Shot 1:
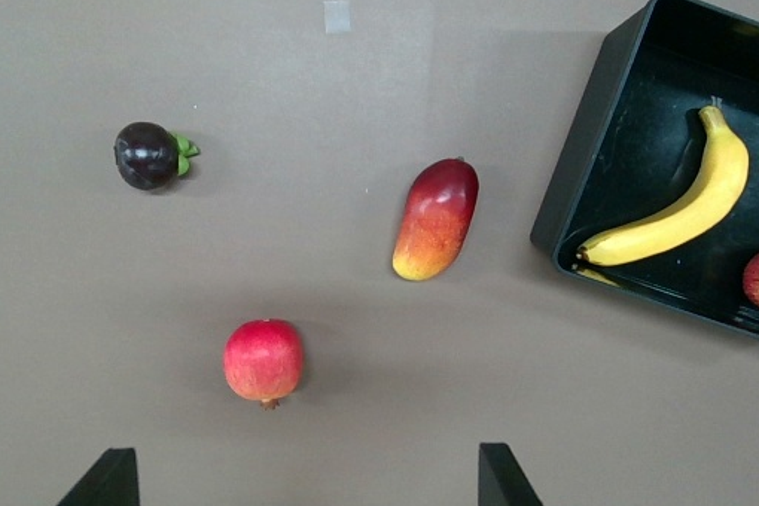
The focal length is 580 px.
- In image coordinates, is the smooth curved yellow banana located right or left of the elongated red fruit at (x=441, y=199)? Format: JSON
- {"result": "right"}
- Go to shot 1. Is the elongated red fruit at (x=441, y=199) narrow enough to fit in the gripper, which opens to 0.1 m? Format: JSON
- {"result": true}
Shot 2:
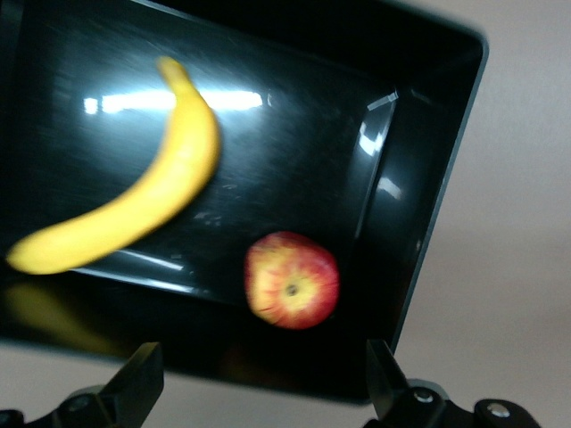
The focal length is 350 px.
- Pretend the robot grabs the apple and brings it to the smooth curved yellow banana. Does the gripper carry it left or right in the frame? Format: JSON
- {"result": "left"}
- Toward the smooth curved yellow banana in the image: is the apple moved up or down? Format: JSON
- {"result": "up"}
